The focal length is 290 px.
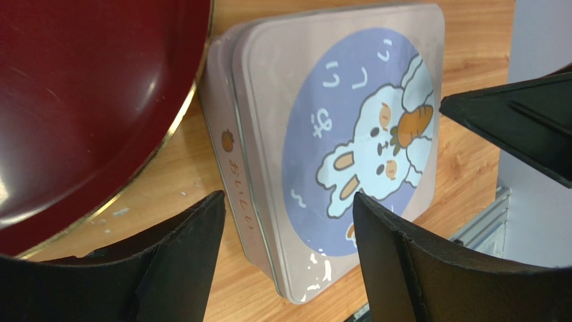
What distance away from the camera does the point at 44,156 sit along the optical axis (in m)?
0.15

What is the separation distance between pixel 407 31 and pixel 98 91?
7.85 inches

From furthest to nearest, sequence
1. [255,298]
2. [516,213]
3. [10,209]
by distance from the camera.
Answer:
[516,213] > [255,298] > [10,209]

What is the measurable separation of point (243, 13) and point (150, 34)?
6.5 centimetres

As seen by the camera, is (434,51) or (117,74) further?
(434,51)

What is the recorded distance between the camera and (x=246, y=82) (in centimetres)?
14.6

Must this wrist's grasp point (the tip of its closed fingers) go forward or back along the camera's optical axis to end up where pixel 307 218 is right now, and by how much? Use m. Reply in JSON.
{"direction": "forward", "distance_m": 0.035}

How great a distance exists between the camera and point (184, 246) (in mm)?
92

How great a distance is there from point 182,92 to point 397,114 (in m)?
0.15

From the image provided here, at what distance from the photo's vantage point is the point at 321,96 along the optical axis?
0.560 ft

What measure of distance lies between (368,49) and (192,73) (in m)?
0.11

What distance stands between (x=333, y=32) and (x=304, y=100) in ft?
0.14

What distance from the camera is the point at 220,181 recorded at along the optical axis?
0.21 m

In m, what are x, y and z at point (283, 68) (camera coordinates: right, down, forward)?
(-0.004, -0.051, 0.154)

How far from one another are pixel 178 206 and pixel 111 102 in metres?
0.08

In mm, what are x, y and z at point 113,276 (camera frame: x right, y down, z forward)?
(-34, 22, 56)

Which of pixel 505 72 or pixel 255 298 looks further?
pixel 505 72

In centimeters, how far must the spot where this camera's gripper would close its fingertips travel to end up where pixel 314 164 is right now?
3.8

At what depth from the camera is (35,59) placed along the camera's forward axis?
0.457ft

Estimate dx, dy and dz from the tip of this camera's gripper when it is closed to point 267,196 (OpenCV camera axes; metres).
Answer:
(-0.012, 0.000, 0.017)

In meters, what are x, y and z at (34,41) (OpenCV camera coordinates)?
(-0.123, -0.059, 0.138)

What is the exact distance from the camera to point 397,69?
0.674 feet

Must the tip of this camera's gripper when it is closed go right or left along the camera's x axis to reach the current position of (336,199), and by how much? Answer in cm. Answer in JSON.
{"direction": "right", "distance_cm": 3.2}

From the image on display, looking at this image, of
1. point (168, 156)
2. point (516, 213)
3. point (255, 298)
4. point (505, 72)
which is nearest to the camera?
point (168, 156)

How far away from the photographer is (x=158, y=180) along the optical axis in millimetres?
186

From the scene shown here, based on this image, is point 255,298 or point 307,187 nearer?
point 307,187

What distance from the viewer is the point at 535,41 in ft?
1.62
